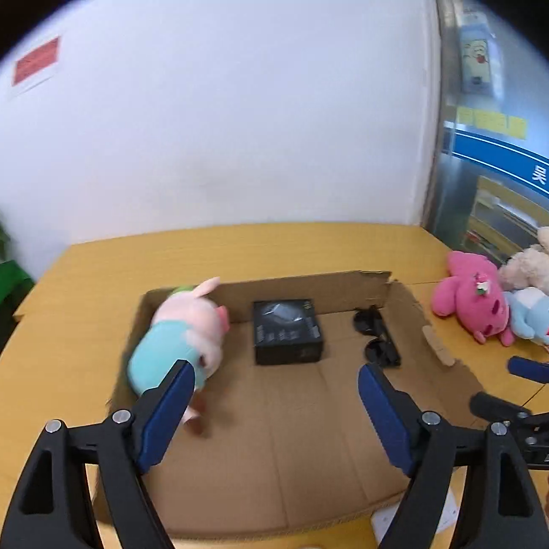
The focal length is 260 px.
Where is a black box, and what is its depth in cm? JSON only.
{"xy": [287, 332], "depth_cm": 36.7}
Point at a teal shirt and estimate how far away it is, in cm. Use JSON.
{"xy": [181, 338], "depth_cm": 28.3}
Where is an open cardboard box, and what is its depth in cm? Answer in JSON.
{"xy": [303, 287], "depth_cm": 43.7}
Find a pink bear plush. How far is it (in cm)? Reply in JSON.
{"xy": [472, 296], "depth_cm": 40.9}
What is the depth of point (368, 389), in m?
0.100
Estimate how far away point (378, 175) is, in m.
0.808
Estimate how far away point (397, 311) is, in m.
0.443
